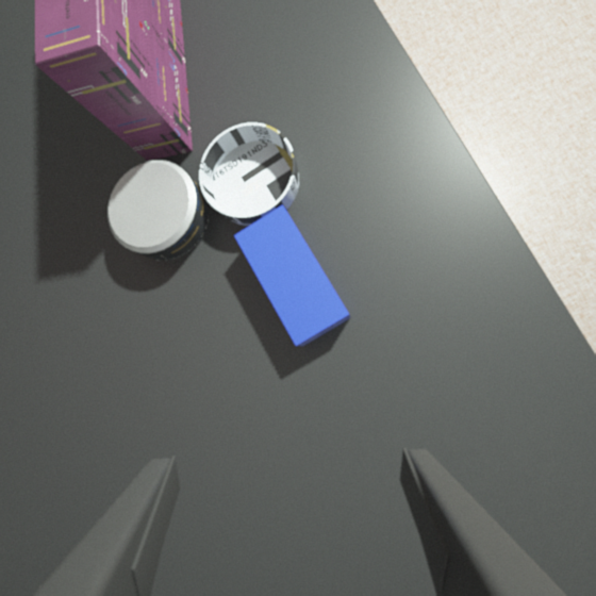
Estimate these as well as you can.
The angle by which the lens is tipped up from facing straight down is 13°.
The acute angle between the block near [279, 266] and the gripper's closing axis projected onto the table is 62°.
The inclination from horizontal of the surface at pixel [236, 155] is 1°.
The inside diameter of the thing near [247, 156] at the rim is 8.2 cm.
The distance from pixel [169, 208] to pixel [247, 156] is 8.8 cm.
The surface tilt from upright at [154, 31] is 0°.
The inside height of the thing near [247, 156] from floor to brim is 2.4 cm.
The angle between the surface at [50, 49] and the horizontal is 0°.
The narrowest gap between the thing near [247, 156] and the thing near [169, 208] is 0.5 cm.
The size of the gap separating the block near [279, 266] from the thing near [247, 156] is 0.4 cm.
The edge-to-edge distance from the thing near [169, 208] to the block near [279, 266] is 4.1 cm.
